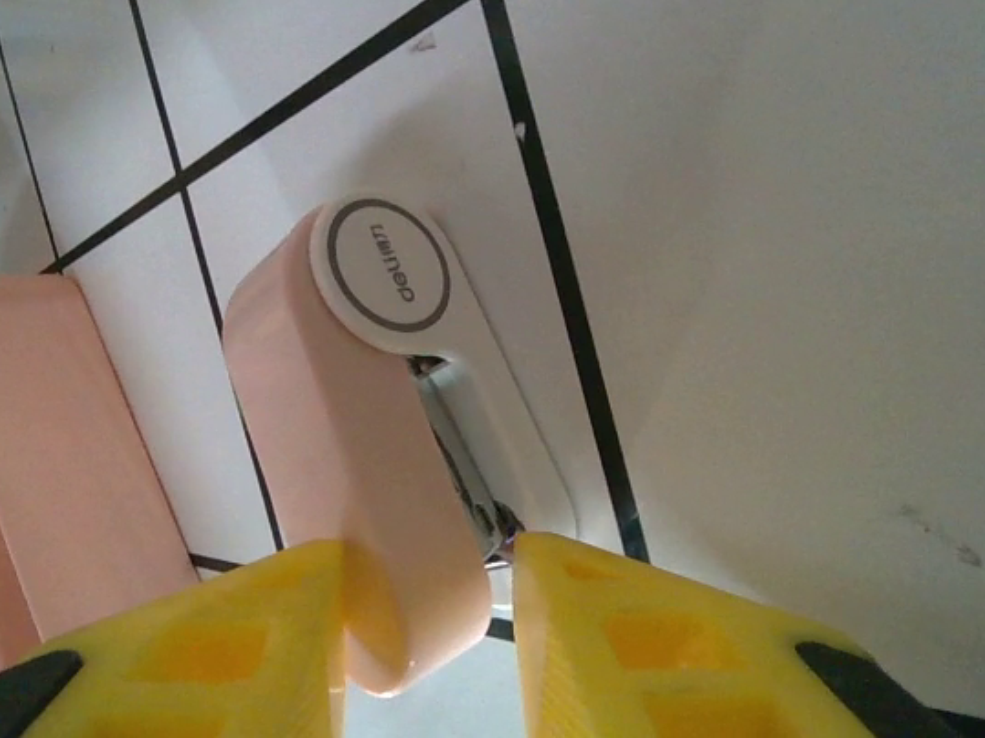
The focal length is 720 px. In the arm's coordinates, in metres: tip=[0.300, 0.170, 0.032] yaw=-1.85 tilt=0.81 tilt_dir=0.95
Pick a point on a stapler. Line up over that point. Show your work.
Stapler: pixel (401, 446)
Going straight down, the gripper lands at: (433, 573)
Gap right in the picture ≈ -0.008 m
Gap up in the picture ≈ 0.016 m
Picture right, in the arm's axes = (cos(yaw), sin(yaw)) = (cos(-1.85), sin(-1.85)) = (-0.276, -0.961)
Picture up, in the arm's axes = (-sin(yaw), cos(yaw)) = (0.961, -0.276)
Move = gap right × picture right + gap up × picture up = -0.008 × (-0.276, -0.961) + 0.016 × (0.961, -0.276) = (0.018, 0.003) m
Target = tip + move = (0.300, 0.170) + (0.018, 0.003) = (0.318, 0.173) m
Length of the move = √(0.018² + 0.003²) = 0.018 m
Lined up to begin with (within 0.02 m)? 0.018 < 0.02, so yes
